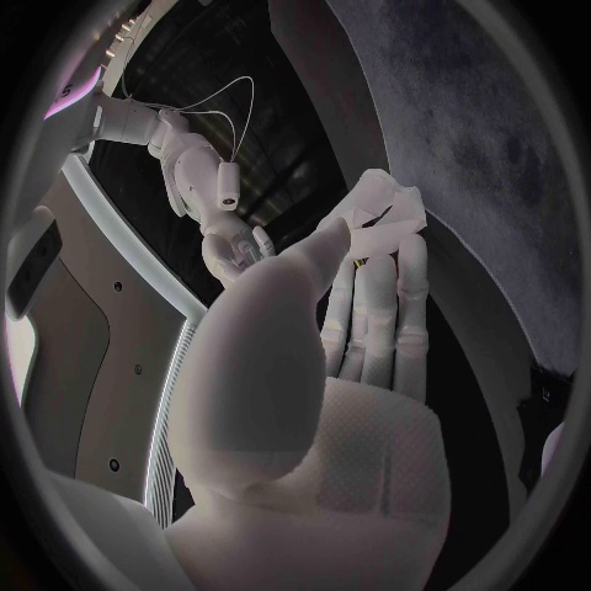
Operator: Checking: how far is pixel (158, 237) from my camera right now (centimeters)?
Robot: 110.8cm
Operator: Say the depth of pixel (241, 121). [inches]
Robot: 28.5in
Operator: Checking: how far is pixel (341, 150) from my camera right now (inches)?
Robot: 17.4in
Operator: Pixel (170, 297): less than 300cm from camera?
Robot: Yep
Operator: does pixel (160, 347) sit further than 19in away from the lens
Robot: Yep
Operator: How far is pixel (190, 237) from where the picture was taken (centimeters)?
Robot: 111.3cm
